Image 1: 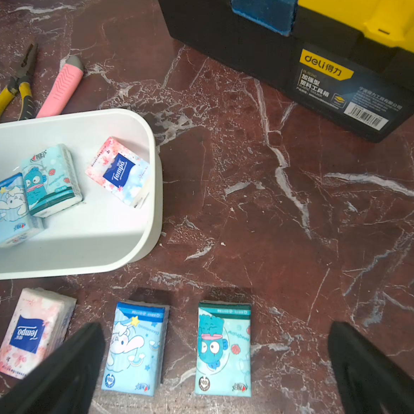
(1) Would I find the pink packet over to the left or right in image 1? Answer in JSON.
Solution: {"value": "left"}
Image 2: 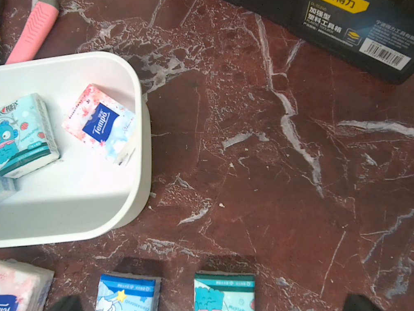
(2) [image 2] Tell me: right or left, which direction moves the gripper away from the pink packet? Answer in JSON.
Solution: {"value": "right"}
